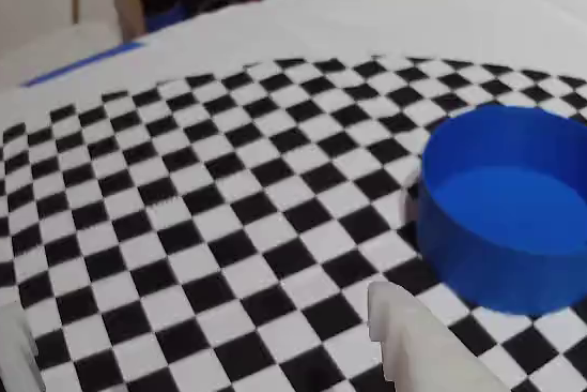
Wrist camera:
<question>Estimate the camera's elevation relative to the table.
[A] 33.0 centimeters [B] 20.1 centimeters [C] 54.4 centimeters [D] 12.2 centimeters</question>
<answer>[B] 20.1 centimeters</answer>
